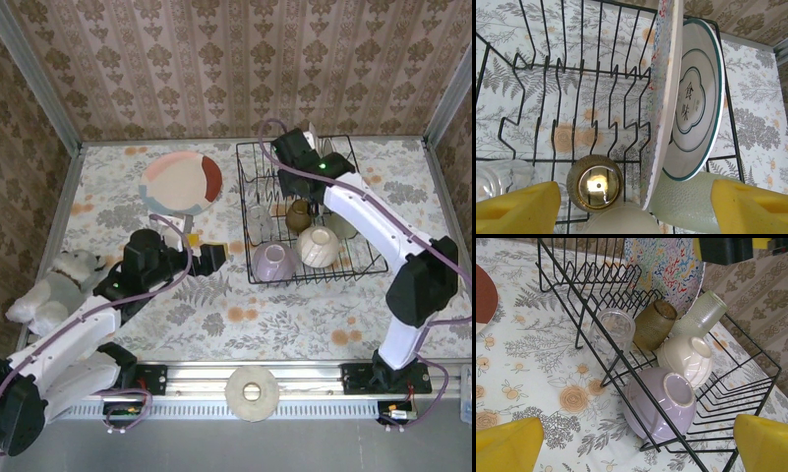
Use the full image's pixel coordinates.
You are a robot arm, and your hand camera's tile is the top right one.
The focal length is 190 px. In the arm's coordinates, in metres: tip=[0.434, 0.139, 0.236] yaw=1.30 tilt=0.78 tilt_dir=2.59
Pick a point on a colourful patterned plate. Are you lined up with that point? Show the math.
Colourful patterned plate: pixel (663, 97)
Spot straight below the gripper: (606, 183)
Offset right in the image ≈ 0.014 m
Offset up in the image ≈ 0.044 m
Image right, in the arm's axes = (cos(yaw), sin(yaw)) = (cos(1.30), sin(1.30)) = (0.267, 0.964)
Image up, in the arm's axes = (-sin(yaw), cos(yaw)) = (-0.964, 0.267)
Move = offset right × image right + offset up × image up = 0.014 × (0.267, 0.964) + 0.044 × (-0.964, 0.267) = (-0.039, 0.025) m
New position = tip + move = (0.434, 0.139) + (-0.039, 0.025) = (0.395, 0.164) m
Distance to move = √((-0.039)² + 0.025²) = 0.046 m
Lined up (within 0.02 m)? 0.046 ≥ 0.02, so no
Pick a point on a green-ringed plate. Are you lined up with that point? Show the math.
Green-ringed plate: pixel (693, 102)
Spot straight below the gripper: (606, 183)
Offset right in the image ≈ 0.105 m
Offset up in the image ≈ 0.093 m
Image right, in the arm's axes = (cos(yaw), sin(yaw)) = (cos(1.30), sin(1.30)) = (0.267, 0.964)
Image up, in the arm's axes = (-sin(yaw), cos(yaw)) = (-0.964, 0.267)
Move = offset right × image right + offset up × image up = 0.105 × (0.267, 0.964) + 0.093 × (-0.964, 0.267) = (-0.062, 0.126) m
New position = tip + move = (0.434, 0.139) + (-0.062, 0.126) = (0.372, 0.265) m
Distance to move = √((-0.062)² + 0.126²) = 0.140 m
Lined up (within 0.02 m)? 0.140 ≥ 0.02, so no
